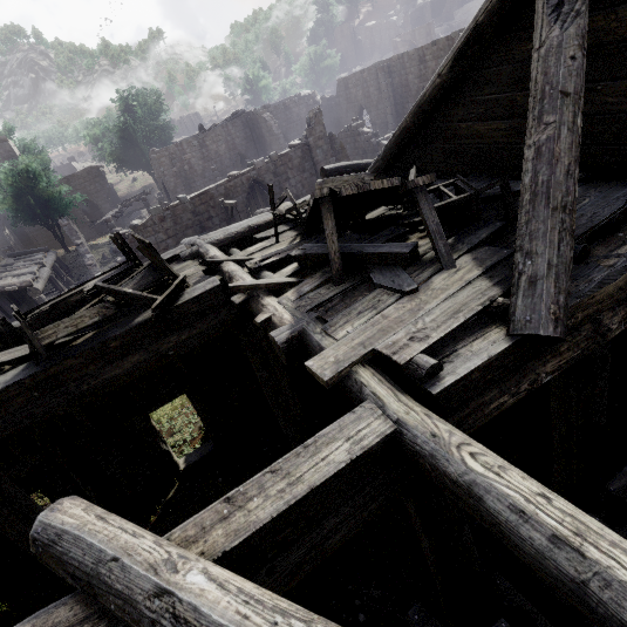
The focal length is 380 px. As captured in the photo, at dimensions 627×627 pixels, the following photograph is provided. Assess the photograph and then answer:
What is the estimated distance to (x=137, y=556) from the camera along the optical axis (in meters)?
2.13

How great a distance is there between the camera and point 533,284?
3.20 metres

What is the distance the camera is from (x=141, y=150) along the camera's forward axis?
4645cm

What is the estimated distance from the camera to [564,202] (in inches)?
129

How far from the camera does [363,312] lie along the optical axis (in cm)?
407

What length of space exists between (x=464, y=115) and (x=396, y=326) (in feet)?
15.7

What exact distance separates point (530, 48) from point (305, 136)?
1836 centimetres

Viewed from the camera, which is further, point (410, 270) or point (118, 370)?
point (118, 370)

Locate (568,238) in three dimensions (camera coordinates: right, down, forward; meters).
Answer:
(2.14, -0.62, 3.22)

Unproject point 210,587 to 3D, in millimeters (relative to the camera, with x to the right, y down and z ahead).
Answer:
(-532, 1418, 1873)

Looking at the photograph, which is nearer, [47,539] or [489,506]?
[489,506]

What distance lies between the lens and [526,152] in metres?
3.57

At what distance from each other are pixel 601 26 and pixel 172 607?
6.76 meters

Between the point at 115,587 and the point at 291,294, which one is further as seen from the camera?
the point at 291,294

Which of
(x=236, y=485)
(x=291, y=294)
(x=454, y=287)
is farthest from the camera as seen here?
(x=236, y=485)

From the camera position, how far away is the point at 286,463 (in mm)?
2851

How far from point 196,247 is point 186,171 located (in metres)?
32.8

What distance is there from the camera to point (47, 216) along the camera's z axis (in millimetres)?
29863

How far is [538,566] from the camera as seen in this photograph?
78.5 inches

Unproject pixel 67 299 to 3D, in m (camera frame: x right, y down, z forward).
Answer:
(-4.30, -0.24, 6.49)

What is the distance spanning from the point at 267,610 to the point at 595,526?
1.70m

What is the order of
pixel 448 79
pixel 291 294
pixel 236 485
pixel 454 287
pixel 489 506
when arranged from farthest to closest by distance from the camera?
1. pixel 236 485
2. pixel 448 79
3. pixel 291 294
4. pixel 454 287
5. pixel 489 506

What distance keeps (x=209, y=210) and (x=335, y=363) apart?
17.9m
